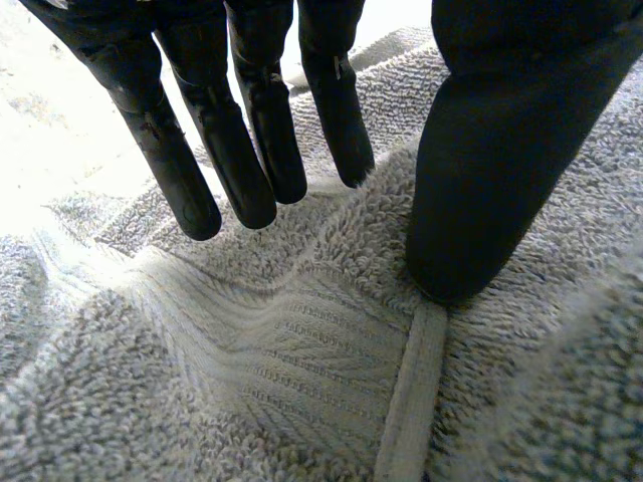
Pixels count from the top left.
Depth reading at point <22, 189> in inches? 20.0
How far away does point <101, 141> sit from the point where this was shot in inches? 22.1
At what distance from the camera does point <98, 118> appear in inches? 21.8
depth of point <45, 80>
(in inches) 20.0
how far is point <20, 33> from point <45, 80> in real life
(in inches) 2.2
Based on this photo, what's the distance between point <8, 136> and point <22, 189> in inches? 2.6
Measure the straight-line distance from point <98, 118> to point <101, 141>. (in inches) 1.2
